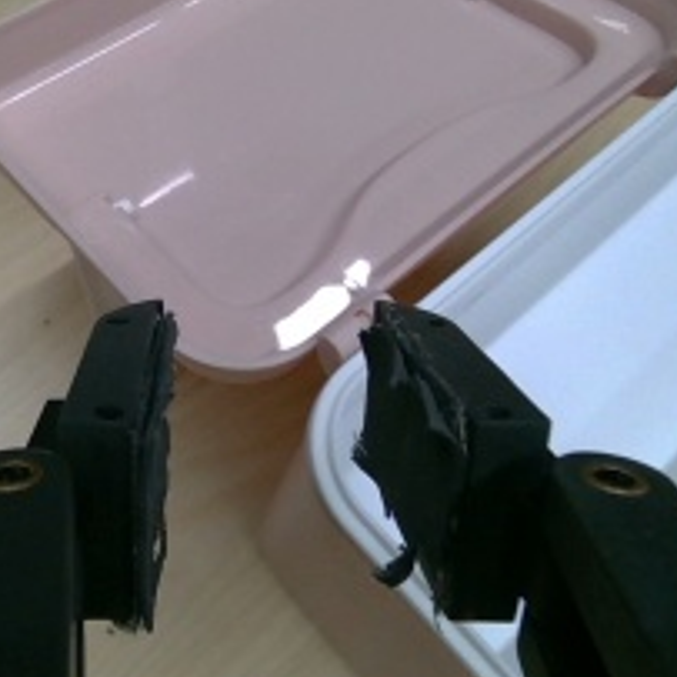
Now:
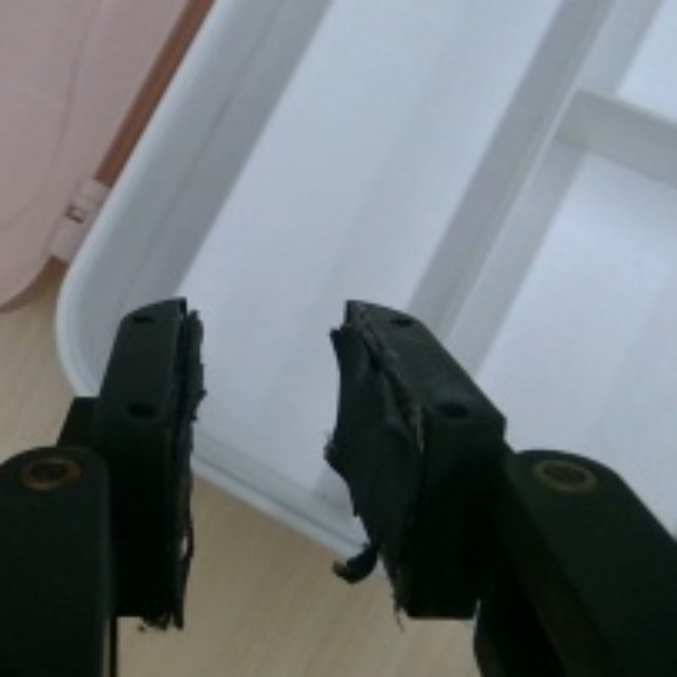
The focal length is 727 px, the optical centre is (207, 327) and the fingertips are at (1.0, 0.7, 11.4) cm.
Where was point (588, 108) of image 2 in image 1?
out of view
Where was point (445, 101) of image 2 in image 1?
[675, 371]
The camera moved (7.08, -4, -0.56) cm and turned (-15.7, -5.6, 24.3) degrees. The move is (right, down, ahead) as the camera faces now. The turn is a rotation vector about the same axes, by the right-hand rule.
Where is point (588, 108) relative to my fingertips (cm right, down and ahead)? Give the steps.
Same point in image 1: out of view, so can't triangulate
Estimated depth ~ 16.2 cm
Right of the camera = (x - centre x) * depth / focal length = (588 - 207) * 16.2 / 727 = 8.5 cm
Down from the camera = (y - centre y) * depth / focal length = (108 - 327) * 16.2 / 727 = -4.9 cm
Offset = (right, down, depth) - fingertips = (8.5, -4.9, 16.2) - (1.0, 0.7, 11.4) = (7.5, -5.6, 4.8) cm
Would the fingertips close on that exact spot? no
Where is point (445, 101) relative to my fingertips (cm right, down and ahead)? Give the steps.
Same point in image 1: (675, 371)
Lens distortion: small
Corrected for the turn = (675, 371) rotated by (15.7, 5.6, -24.3) degrees = (743, -73)
Disparity in x = 743 - 445 = 298 px
Pixels from centre = 743 - 207 = 536 px
Depth = (focal length * move right - pixels from centre * move ahead) / disparity = (727 * 7.08 - 536 * (-0.56)) / 298 = (5147.16 - (-300.16)) / 298 = 5447.32 / 298 = 18.3 cm
Right of the camera = (x - centre x) * depth / focal length = (445 - 207) * 18.3 / 727 = 6.0 cm
Down from the camera = (y - centre y) * depth / focal length = (101 - 327) * 18.3 / 727 = -5.7 cm
Offset = (right, down, depth) - fingertips = (6.0, -5.7, 18.3) - (1.0, 0.7, 11.4) = (5.0, -6.4, 6.9) cm
Would the fingertips close on that exact spot? no
